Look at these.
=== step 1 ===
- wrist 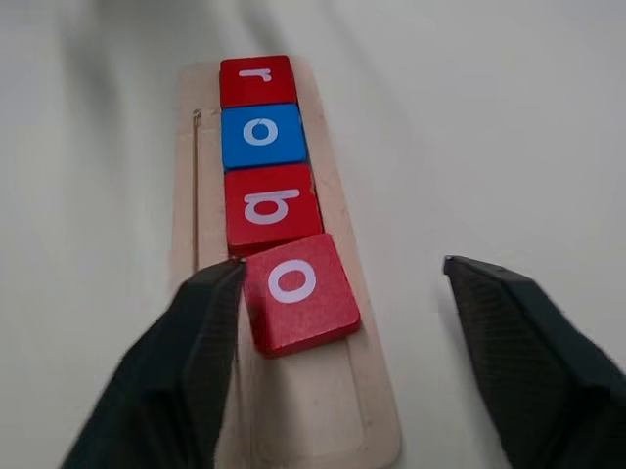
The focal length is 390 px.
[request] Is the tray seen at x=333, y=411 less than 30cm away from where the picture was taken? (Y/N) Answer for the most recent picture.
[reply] Y.
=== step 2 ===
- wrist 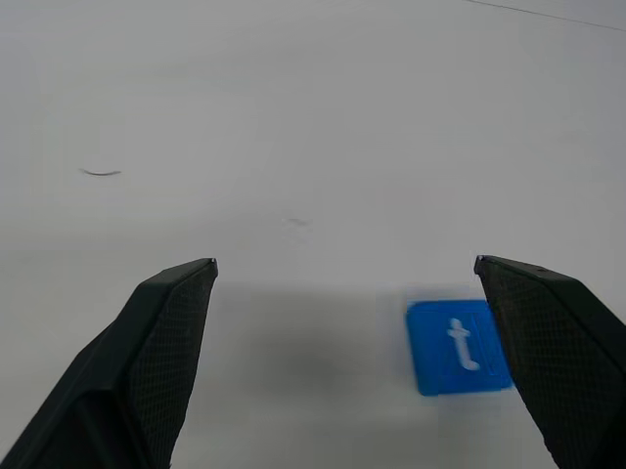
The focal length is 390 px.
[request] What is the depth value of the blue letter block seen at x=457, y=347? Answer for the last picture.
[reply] 13.2cm.
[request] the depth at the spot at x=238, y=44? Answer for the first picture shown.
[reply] 21.0cm.
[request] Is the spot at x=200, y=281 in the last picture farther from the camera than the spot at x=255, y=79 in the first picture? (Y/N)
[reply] N.
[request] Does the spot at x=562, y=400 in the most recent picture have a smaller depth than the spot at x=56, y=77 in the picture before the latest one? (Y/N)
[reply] Y.
